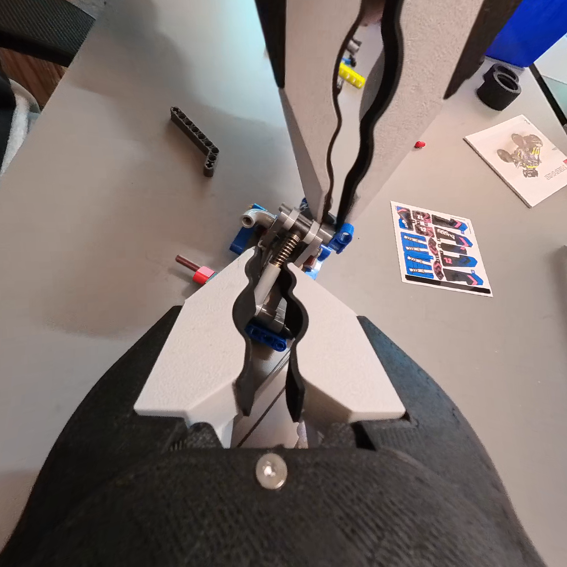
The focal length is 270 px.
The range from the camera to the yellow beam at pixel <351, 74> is 29 cm.
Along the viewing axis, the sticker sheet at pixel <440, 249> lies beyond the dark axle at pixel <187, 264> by 8 cm.
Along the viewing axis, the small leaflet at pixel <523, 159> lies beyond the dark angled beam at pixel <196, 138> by 13 cm.
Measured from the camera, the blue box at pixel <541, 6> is 37 cm away.
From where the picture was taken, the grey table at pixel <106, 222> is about 16 cm away.
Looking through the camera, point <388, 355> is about 8 cm away.
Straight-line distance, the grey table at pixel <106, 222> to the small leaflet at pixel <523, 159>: 44 cm.
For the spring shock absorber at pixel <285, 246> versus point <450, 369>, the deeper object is point <450, 369>.
